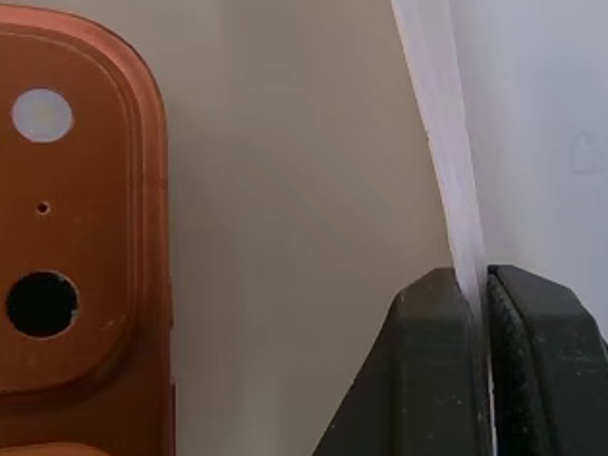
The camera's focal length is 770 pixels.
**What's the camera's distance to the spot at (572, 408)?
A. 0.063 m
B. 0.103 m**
A

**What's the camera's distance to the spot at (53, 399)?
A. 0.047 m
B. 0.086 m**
B

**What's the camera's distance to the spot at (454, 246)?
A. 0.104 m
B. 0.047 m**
A

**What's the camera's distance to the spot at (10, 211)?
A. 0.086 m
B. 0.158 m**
A

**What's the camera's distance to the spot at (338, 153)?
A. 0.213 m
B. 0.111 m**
B

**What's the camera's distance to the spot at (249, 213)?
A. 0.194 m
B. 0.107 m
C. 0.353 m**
B

